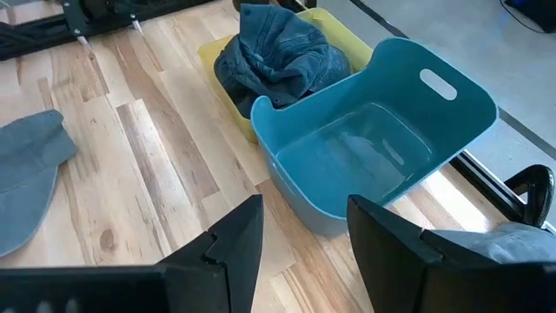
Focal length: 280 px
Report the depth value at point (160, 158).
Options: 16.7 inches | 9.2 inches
16.7 inches
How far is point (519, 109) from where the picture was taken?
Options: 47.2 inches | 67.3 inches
67.3 inches
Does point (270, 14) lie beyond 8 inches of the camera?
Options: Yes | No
Yes
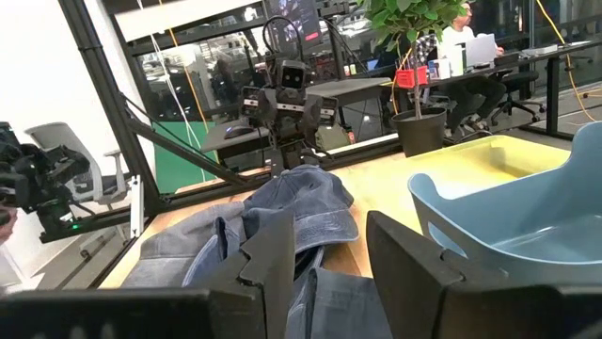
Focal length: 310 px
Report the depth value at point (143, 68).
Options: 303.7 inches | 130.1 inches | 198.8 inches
130.1 inches
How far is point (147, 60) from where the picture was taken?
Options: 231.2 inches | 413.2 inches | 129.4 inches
129.4 inches
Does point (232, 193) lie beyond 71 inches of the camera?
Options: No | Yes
No
